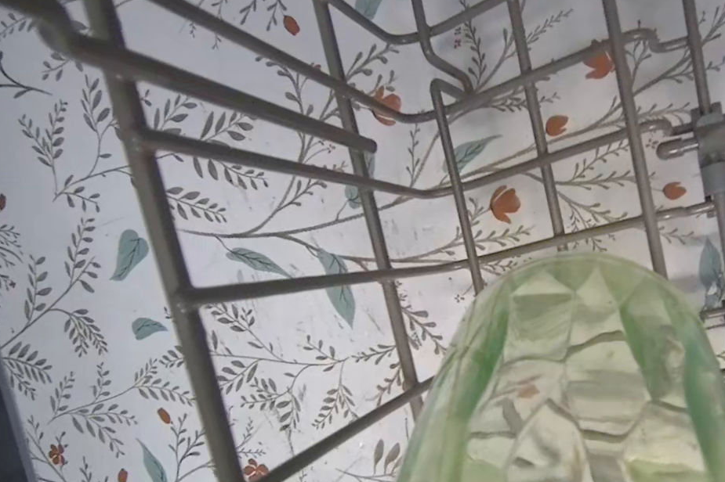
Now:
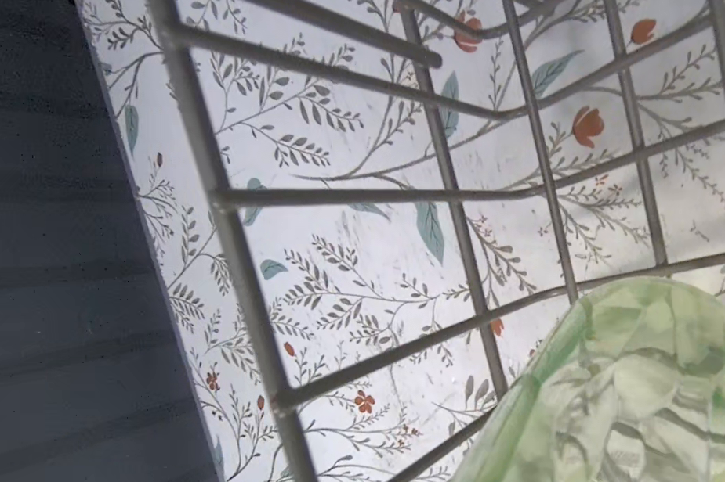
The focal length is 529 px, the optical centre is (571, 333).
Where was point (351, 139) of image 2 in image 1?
[252, 197]
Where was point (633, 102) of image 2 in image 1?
[552, 189]
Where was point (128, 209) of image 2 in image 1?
out of view
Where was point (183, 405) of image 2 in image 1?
out of view
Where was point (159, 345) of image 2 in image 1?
out of view
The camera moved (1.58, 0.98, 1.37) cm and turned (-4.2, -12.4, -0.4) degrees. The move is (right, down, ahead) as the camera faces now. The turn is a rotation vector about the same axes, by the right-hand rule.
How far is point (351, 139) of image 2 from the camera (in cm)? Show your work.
In image 1: (252, 197)
Lens distortion: small, but non-square pixels can throw off triangulation
Estimated depth ≈ 28.8 cm
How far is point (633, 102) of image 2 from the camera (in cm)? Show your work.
In image 1: (552, 189)
Lens distortion: small, but non-square pixels can throw off triangulation
Estimated depth ≈ 22.7 cm
